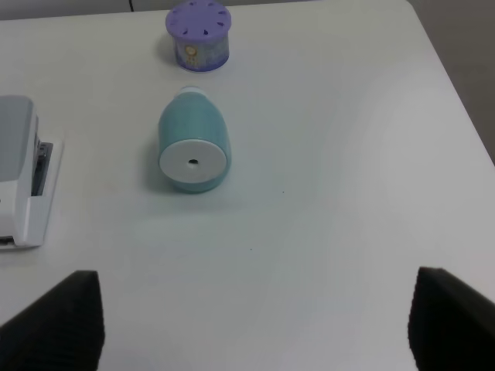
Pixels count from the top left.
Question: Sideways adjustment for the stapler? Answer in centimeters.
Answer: Left by 19cm

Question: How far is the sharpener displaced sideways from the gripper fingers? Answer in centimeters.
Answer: Left by 5cm

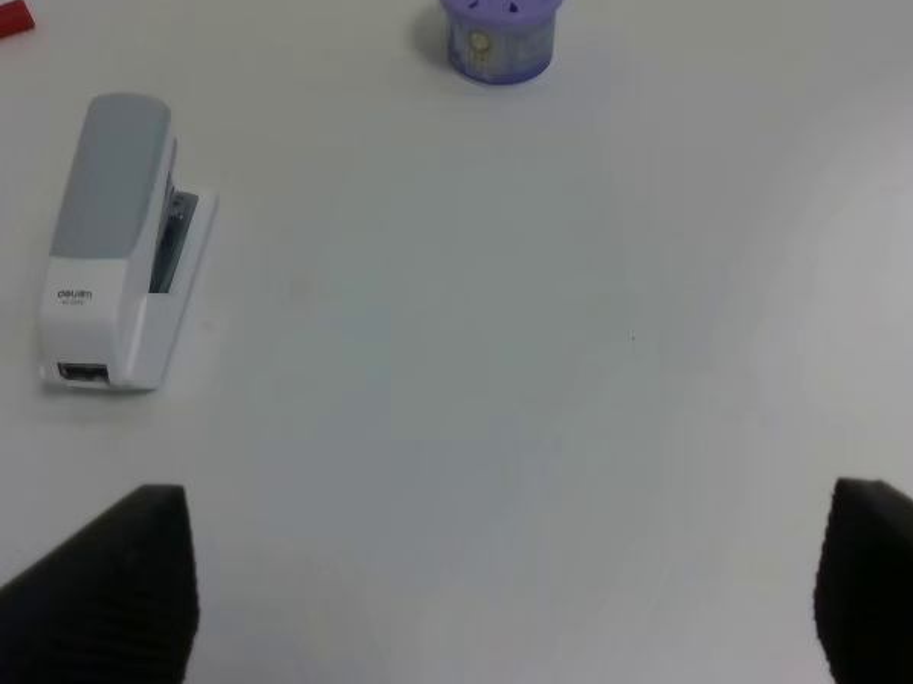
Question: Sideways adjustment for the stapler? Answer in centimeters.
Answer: Left by 16cm

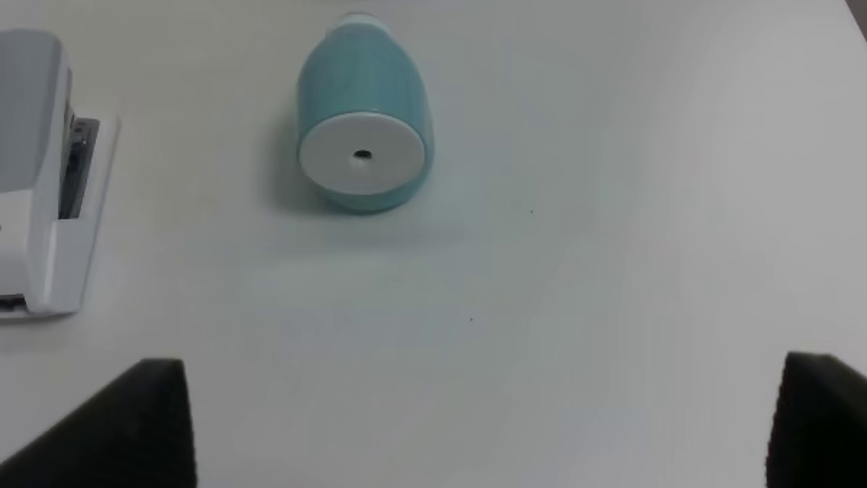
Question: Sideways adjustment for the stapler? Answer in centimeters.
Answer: Left by 19cm

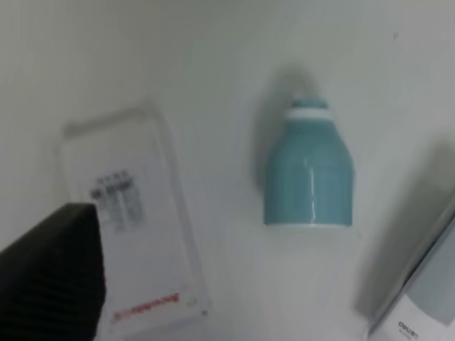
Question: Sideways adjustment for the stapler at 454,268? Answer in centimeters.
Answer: Right by 9cm

